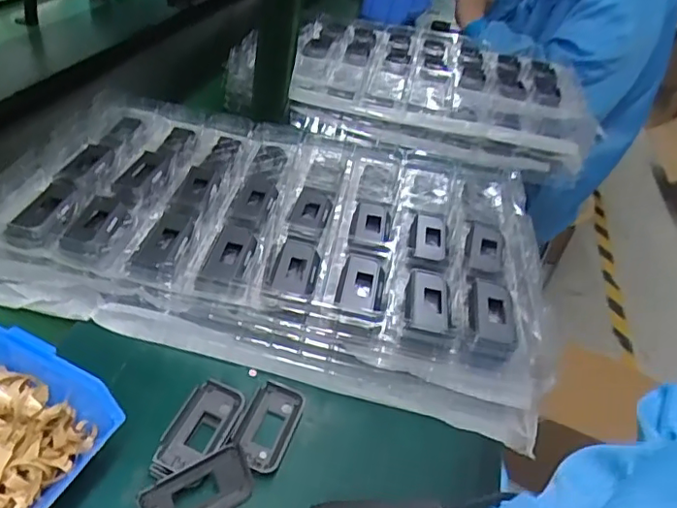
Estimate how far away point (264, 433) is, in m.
0.42
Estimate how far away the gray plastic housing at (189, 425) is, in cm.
41.0
